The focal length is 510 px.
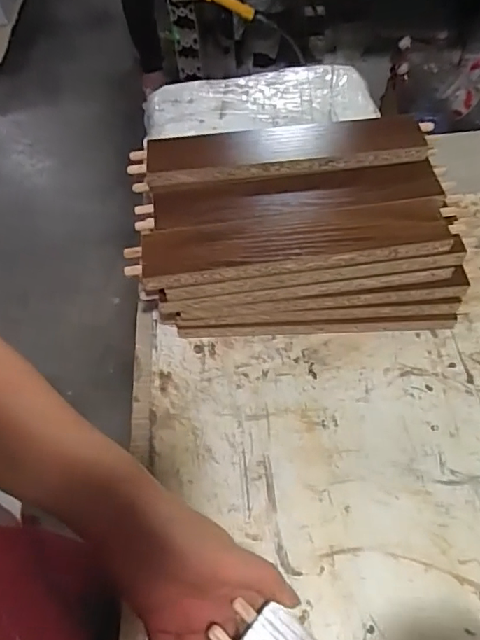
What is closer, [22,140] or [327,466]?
[327,466]

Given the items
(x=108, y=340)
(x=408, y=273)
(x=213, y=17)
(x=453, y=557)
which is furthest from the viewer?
(x=108, y=340)

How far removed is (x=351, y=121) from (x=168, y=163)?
0.18 meters

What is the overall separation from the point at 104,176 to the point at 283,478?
2.09m

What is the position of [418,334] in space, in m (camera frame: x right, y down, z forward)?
(0.167, 0.013, 0.473)

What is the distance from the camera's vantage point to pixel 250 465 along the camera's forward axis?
1.356 ft

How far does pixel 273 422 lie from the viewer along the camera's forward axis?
433 mm

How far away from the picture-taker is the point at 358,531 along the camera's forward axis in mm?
380

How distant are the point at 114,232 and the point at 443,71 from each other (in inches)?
54.52

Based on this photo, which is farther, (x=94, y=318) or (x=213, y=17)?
(x=94, y=318)

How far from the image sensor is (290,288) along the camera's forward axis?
0.44 m

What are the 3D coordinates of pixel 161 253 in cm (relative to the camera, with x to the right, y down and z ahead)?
(-6.5, -5.5, 41.9)

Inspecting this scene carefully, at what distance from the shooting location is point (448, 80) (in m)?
1.31

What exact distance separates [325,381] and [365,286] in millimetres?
91

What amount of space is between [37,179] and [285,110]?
2.20 metres

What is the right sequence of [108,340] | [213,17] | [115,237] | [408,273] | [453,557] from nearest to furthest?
[453,557] → [408,273] → [213,17] → [108,340] → [115,237]

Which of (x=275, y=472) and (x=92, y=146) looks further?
(x=92, y=146)

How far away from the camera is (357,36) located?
1.38 m

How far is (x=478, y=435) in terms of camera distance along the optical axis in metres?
0.42

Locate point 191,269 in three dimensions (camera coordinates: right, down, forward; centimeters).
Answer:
(-4.0, -4.1, 41.4)

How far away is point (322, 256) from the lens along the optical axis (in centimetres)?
42.0

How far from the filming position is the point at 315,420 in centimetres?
43.3

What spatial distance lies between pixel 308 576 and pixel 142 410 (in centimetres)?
19.2
